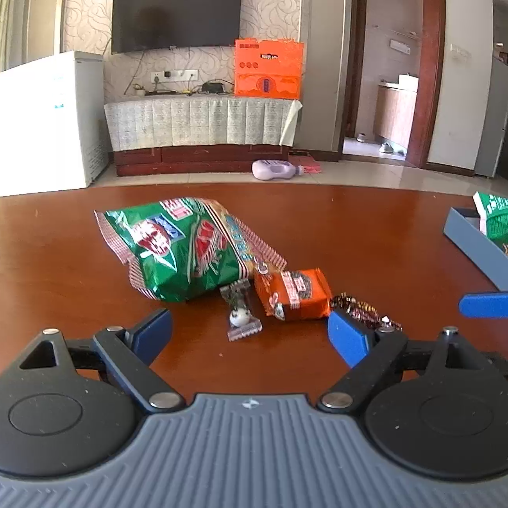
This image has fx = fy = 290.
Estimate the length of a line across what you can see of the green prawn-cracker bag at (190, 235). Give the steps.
Physical size ≈ 8.0 cm
Edge pixels: (184, 197), (200, 295)
Apparent size = sqrt((200 - 184)^2 + (295 - 197)^2) = 99 px
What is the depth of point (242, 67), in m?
1.472
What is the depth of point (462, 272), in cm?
26.8
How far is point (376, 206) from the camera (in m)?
0.405
